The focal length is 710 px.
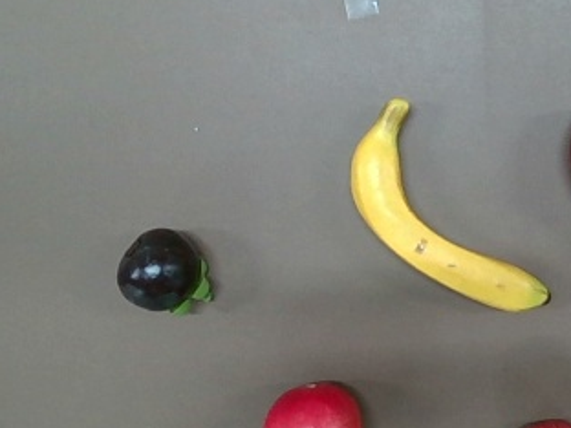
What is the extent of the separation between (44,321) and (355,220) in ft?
0.90

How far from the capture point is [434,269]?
50.6 cm

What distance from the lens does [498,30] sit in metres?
0.51

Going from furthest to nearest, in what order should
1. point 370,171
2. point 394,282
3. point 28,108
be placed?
1. point 28,108
2. point 394,282
3. point 370,171

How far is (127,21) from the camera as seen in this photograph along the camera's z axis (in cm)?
57.0

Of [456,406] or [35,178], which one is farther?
[35,178]

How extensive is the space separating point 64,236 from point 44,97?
11.2 cm

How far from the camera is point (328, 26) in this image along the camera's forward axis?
0.54 m

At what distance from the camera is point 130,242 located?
594 millimetres

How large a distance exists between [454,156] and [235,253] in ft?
0.62

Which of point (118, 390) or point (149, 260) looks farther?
point (118, 390)

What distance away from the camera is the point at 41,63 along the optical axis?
0.59 meters

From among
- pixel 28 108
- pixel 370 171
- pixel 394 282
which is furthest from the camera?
pixel 28 108

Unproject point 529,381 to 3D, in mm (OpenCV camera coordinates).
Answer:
(193, 133, 540)

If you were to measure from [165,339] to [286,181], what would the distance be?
16.5 centimetres

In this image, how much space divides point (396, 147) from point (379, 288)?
0.375 feet

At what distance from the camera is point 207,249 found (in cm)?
58.1

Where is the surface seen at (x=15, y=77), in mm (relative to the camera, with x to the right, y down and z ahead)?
(-211, -108, 595)

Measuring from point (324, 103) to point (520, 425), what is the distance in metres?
0.30

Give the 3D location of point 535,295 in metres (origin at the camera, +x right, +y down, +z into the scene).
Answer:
(0.183, 0.060, 0.502)

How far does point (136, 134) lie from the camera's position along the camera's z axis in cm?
58.1

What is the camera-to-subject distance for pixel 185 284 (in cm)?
54.6
